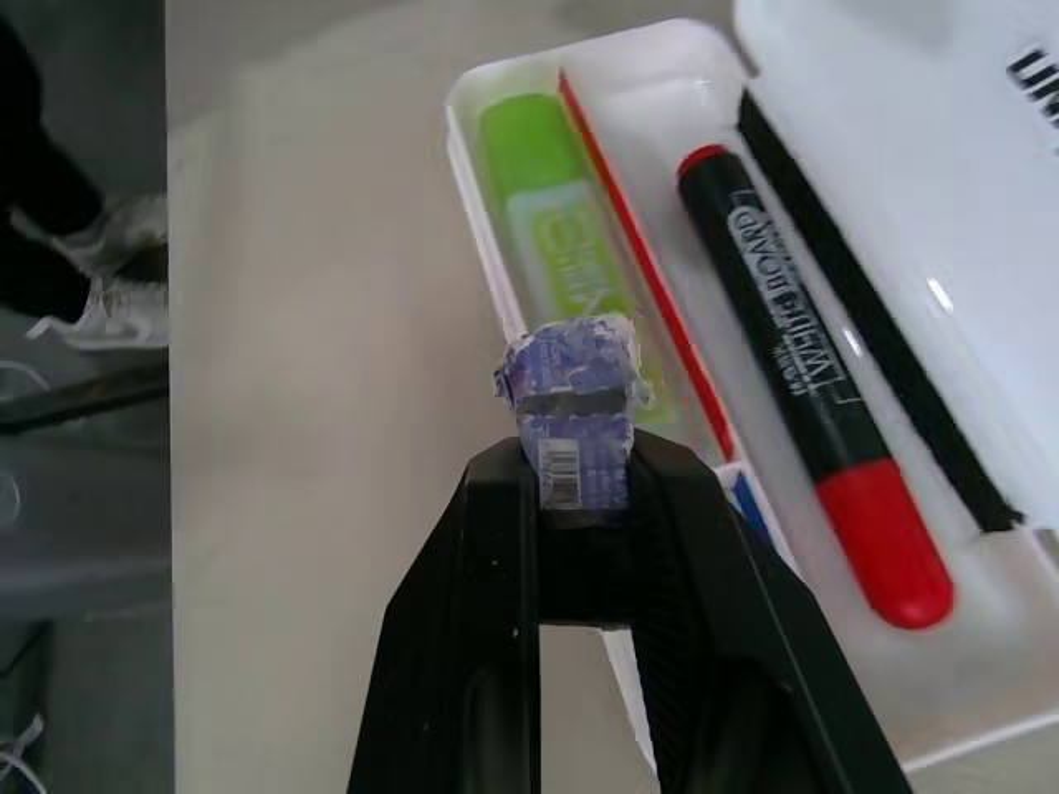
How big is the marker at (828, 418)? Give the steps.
True size ≈ 12.6 cm
Endpoints: (700, 149), (926, 625)
Size in the image = sqrt((926 - 700)^2 + (625 - 149)^2) = 527 px
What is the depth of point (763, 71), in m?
0.186
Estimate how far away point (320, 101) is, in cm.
22.4
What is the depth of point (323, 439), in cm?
17.5
